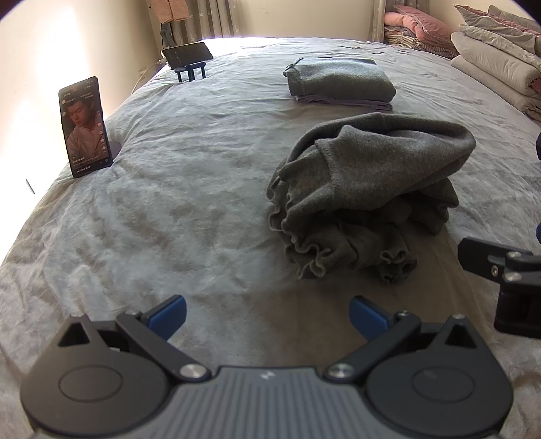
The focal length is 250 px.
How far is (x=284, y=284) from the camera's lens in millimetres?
192

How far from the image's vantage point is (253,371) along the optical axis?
59 mm

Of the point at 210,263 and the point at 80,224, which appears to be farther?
the point at 80,224

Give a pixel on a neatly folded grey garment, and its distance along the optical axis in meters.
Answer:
[342, 83], 0.365 meters

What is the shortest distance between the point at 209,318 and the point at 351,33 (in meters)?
2.692

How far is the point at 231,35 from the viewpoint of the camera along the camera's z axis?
5.578ft

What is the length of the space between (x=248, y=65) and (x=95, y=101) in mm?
522

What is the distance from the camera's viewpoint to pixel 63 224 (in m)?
0.240

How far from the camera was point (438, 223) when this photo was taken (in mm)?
203

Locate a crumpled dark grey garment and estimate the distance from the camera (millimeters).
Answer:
[369, 189], 153 millimeters

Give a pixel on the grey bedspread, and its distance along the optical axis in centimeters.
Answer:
(189,189), 27.2 centimeters

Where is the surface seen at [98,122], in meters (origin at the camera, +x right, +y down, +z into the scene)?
(-0.275, -0.188, 0.313)

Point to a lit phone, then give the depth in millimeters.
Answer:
(86, 127), 305 millimeters

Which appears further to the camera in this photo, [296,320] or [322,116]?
[322,116]

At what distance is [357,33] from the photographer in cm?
172.1

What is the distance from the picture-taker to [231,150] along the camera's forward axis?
320mm

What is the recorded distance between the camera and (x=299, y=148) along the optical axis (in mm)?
200

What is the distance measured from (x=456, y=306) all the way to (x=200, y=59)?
80.8 centimetres

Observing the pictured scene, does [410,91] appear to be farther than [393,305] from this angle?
Yes

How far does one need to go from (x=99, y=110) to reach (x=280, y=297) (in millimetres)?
400

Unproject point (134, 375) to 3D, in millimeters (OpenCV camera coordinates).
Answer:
(-35, 36, 53)
